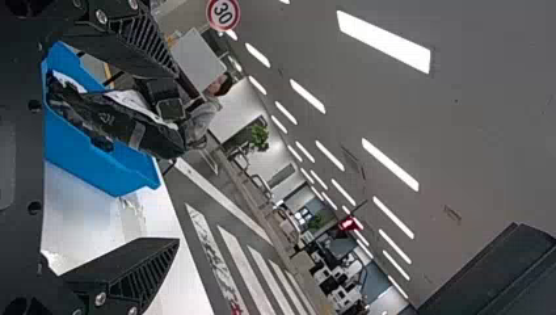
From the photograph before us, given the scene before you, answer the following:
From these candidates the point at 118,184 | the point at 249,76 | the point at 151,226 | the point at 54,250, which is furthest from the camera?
the point at 249,76

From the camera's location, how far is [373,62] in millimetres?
3319

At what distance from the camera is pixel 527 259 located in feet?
4.28

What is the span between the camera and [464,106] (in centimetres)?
253.7

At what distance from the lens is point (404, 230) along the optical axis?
6.05 m

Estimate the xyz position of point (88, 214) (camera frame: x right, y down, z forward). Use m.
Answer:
(-0.294, 0.089, 0.429)

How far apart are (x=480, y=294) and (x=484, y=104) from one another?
167.4 centimetres

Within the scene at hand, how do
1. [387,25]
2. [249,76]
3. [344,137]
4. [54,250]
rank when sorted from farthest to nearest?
[249,76] → [344,137] → [387,25] → [54,250]

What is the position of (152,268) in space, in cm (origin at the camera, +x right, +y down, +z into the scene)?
(-7.5, 6.5, 16.5)

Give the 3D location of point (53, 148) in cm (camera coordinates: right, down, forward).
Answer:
(-33.4, -1.1, 41.1)

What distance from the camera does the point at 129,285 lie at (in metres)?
0.14

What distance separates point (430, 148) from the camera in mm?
3399

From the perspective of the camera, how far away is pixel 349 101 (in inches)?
176.36

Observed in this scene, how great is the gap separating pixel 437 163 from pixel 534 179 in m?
1.14

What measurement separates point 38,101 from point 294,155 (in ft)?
29.06

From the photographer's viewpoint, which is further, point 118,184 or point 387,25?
point 387,25

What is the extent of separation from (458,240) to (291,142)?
5.42 meters

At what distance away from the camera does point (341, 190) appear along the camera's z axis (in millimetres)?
8279

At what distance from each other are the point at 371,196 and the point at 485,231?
3.01m

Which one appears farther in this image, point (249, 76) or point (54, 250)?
point (249, 76)

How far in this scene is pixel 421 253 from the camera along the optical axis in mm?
6168

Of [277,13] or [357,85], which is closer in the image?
[357,85]

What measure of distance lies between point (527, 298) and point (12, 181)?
175.3cm
